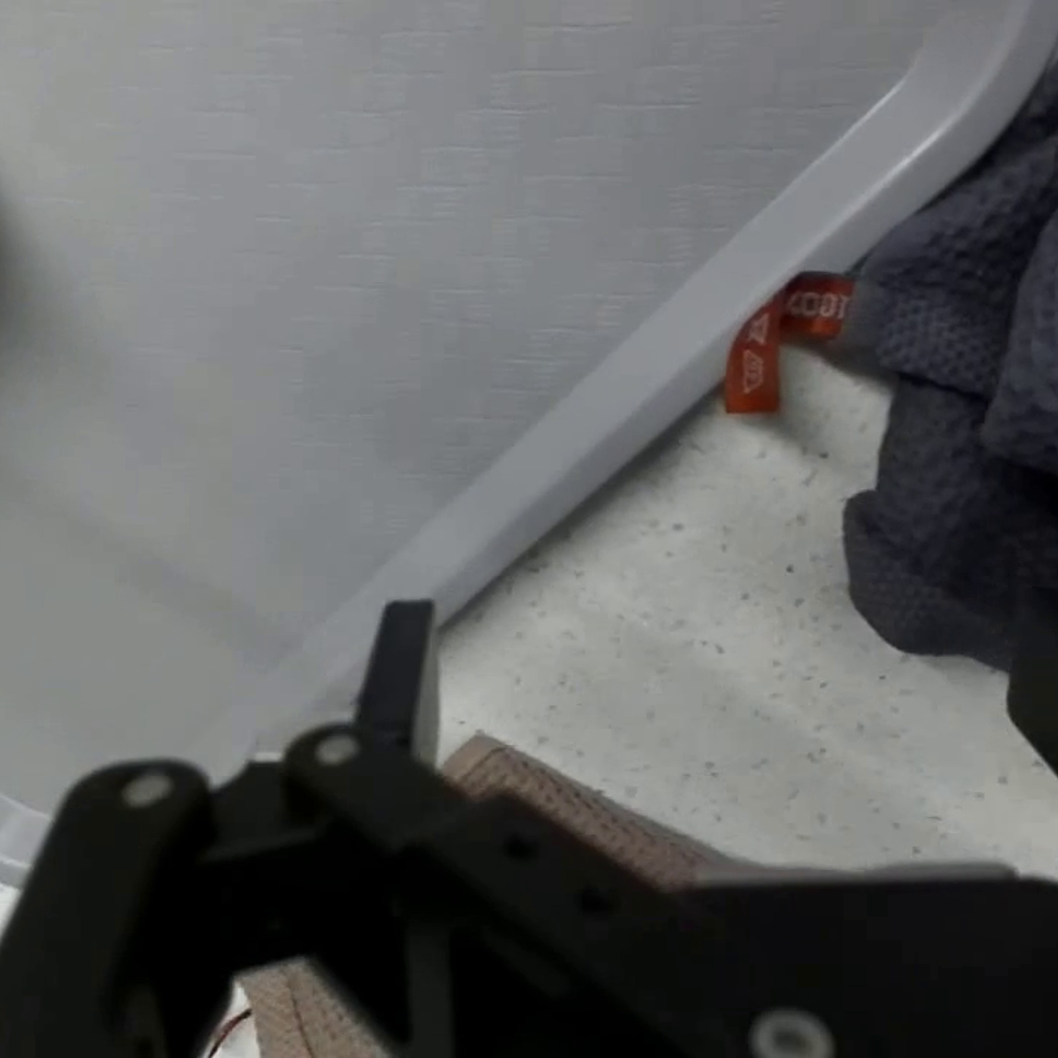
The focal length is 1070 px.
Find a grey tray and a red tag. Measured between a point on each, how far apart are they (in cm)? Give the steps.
Grey tray: pixel (368, 252), depth ≈ 26.5 cm
Red tag: pixel (804, 313), depth ≈ 23.7 cm
Difference in the image plane ≈ 10.3 cm
Depth difference = 26.5 − 23.7 = 2.8 cm
Total distance = √(difference in the image plane² + depth difference²) = √(10.3² + 2.8²) = 10.7 cm
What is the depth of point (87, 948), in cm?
8.5
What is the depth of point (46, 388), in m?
0.294
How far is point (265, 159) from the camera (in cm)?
25.9
